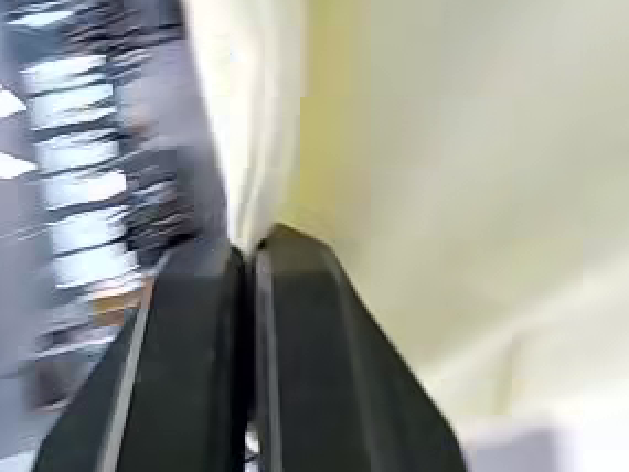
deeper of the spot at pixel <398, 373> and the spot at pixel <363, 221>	The spot at pixel <363, 221>.
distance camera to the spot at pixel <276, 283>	75 mm.
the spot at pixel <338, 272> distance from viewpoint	77 mm.
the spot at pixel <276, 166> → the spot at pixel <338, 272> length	17 mm.
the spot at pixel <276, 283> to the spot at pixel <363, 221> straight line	26 mm.
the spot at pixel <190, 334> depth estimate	68 mm.
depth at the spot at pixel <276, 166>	84 mm.
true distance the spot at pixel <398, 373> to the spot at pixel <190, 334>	21 mm.
